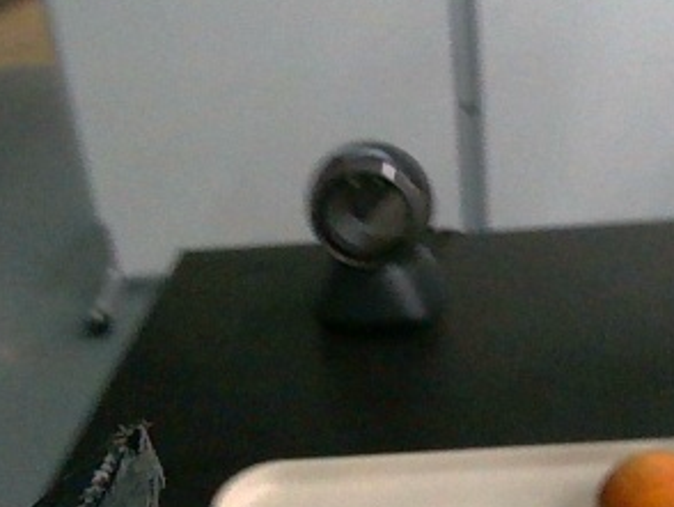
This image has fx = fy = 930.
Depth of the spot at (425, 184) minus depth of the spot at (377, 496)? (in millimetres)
141
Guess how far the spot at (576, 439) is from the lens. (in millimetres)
543
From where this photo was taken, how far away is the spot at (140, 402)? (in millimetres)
644
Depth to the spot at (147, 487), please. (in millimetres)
103
